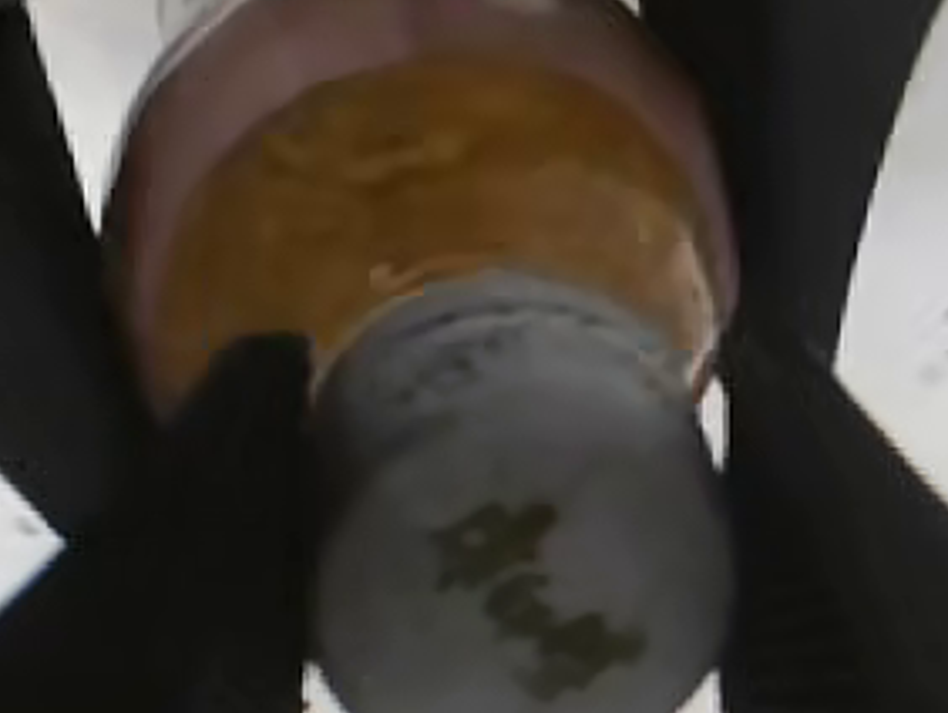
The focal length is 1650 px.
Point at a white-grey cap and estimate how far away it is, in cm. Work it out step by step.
Position in the image: (526, 559)
Opposite edges: (327, 526), (724, 526)
Size in pixels = 724 − 327 = 397 px
Real size ≈ 2.5 cm
Depth = focal length × real size ÷ size in pixels = 1650 × 2.5 ÷ 397 = 10.4 cm
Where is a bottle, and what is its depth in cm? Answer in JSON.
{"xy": [431, 173], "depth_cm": 13.3}
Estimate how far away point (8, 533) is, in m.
0.324
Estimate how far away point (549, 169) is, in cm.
13.6
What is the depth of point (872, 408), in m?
0.355
